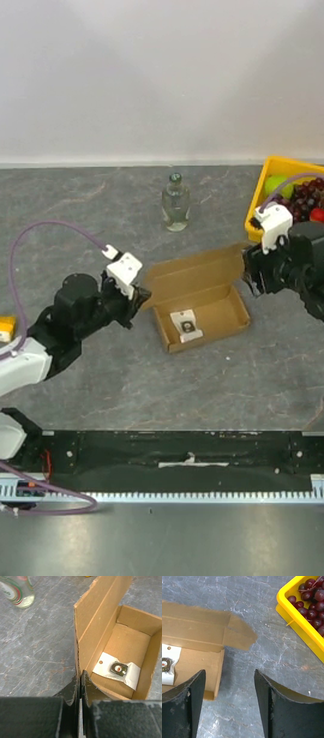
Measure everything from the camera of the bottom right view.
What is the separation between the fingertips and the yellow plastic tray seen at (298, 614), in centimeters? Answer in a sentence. The gap from the gripper tips to the yellow plastic tray seen at (298, 614) is around 19.0 cm.
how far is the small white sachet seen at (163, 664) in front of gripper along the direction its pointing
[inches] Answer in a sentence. Counting only the direction the gripper points, the small white sachet seen at (163, 664) is ahead of the jaw tips by 3.4 in.
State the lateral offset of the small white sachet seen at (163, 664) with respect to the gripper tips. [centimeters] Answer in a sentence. The left/right displacement of the small white sachet seen at (163, 664) relative to the tool tip is 14.3 cm left.
